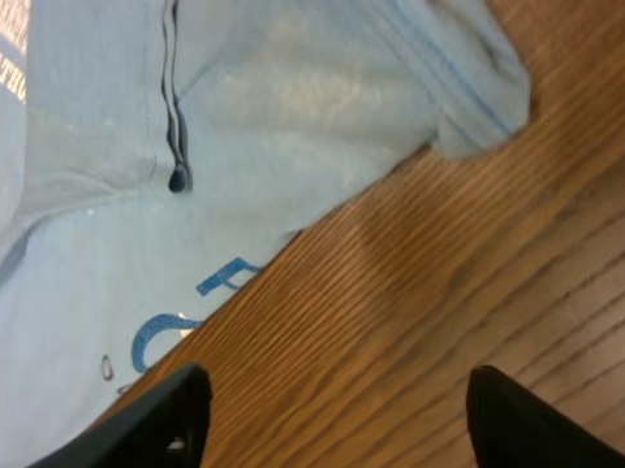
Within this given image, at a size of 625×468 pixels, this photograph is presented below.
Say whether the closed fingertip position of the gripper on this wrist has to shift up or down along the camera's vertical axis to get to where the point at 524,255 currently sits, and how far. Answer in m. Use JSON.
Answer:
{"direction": "up", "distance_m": 0.027}

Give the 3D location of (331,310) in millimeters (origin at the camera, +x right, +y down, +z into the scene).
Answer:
(8, 32, 179)

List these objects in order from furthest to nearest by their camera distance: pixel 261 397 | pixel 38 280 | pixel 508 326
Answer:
pixel 38 280
pixel 261 397
pixel 508 326

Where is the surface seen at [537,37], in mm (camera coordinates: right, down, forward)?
(70, -61, 126)

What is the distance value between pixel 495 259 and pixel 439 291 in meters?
0.02

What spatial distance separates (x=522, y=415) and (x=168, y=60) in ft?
0.57

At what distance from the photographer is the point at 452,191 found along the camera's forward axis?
0.486ft

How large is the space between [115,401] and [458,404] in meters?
0.19

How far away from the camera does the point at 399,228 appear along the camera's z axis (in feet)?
0.52

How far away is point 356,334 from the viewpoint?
17.8 centimetres

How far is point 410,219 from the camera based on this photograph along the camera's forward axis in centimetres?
15.6

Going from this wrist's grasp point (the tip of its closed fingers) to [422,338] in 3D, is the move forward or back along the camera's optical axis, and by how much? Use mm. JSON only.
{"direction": "forward", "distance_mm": 73}

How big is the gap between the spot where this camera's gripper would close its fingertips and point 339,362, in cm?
9.3

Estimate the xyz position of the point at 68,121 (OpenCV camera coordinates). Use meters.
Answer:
(-0.113, -0.052, 0.202)

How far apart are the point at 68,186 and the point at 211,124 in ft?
0.30

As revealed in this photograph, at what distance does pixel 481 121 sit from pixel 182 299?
0.15 m

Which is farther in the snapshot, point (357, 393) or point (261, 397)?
point (261, 397)

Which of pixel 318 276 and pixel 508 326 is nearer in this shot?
pixel 508 326

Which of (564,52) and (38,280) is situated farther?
(38,280)

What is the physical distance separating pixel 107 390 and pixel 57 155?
13.3 cm

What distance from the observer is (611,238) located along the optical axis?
0.437 feet

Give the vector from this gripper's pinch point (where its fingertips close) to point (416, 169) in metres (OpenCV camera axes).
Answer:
(0.032, -0.058, 0.056)

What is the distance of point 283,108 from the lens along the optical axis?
0.16 meters

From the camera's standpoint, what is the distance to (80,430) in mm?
268

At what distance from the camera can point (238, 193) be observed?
0.18 meters

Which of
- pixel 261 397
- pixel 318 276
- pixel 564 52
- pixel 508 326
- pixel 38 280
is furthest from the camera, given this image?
pixel 38 280

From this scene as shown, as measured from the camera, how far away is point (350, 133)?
0.15 m
